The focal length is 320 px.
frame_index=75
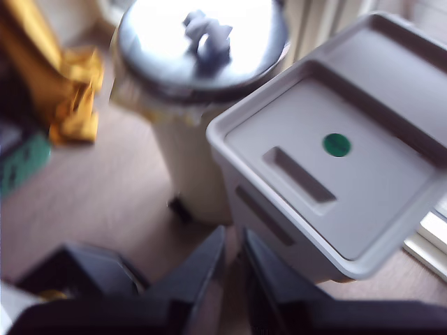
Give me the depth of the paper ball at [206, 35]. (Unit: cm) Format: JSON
{"estimate_cm": 50.8}
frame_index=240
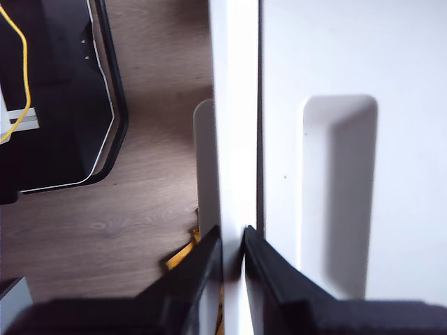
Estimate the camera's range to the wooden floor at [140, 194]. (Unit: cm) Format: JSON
{"estimate_cm": 82.5}
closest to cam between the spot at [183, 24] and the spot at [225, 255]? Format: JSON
{"estimate": "spot at [225, 255]"}
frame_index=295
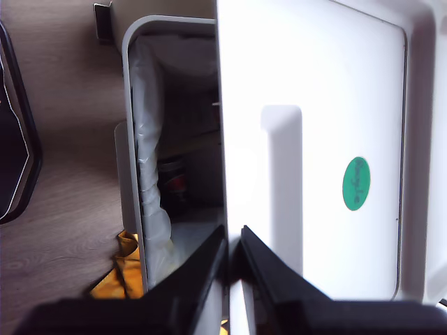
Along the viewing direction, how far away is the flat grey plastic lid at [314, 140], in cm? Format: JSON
{"estimate_cm": 17.8}
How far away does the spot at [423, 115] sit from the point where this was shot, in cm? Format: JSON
{"estimate_cm": 24.4}
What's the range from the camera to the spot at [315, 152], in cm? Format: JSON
{"estimate_cm": 18.0}
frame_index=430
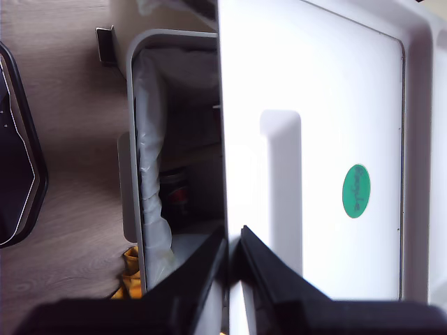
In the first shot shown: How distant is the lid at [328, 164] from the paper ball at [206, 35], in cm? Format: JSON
{"estimate_cm": 28.3}
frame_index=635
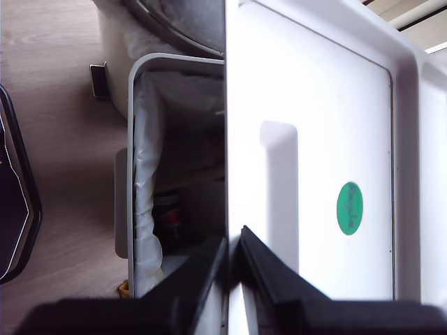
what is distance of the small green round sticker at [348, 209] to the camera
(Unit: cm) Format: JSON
{"estimate_cm": 21.1}
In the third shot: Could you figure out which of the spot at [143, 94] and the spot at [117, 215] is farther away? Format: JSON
{"estimate": "spot at [117, 215]"}
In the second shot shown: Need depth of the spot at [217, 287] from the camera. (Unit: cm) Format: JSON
{"estimate_cm": 10.8}
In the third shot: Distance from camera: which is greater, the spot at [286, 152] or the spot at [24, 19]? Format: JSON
{"estimate": "spot at [24, 19]"}
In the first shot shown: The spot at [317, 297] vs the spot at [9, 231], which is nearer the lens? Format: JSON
{"estimate": "spot at [317, 297]"}
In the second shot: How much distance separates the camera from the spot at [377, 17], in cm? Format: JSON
{"estimate_cm": 13.3}
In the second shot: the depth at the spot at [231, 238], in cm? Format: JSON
{"estimate_cm": 11.1}
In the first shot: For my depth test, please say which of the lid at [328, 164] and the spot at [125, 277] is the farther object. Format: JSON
{"estimate": "spot at [125, 277]"}
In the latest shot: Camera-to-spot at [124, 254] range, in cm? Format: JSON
{"estimate_cm": 28.3}
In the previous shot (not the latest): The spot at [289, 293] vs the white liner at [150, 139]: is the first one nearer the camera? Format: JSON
{"estimate": true}
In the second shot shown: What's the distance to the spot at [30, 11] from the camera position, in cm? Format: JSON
{"estimate_cm": 59.8}
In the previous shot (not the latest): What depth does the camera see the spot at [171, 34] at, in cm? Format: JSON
{"estimate_cm": 24.6}
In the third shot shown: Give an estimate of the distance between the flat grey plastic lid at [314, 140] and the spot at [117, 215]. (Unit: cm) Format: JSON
{"estimate_cm": 82.6}
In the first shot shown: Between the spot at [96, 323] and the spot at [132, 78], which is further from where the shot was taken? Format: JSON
{"estimate": "spot at [132, 78]"}
